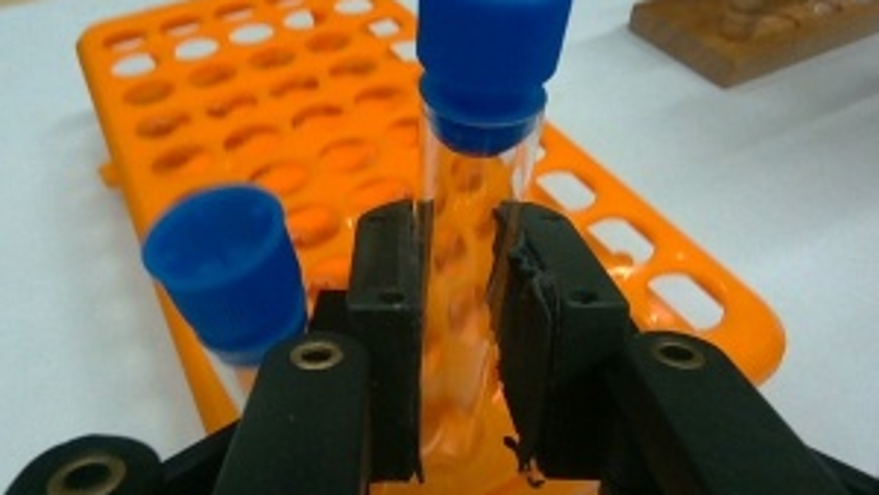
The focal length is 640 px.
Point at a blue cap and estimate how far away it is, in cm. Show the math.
Pixel: (218, 253)
Endpoints: (186, 200), (289, 335)
Size in the image = √((289 − 186)² + (335 − 200)²) = 170 px
Physical size ≈ 1.8 cm
Distance = focal length × physical size ÷ size in the image = 640 × 1.8 ÷ 170 = 6.8 cm
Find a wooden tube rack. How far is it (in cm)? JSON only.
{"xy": [736, 24], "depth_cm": 28.8}
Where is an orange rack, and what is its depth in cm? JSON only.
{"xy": [253, 80], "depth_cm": 22.3}
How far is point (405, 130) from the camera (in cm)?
20.1
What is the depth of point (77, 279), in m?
0.226
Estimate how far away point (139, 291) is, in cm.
22.0
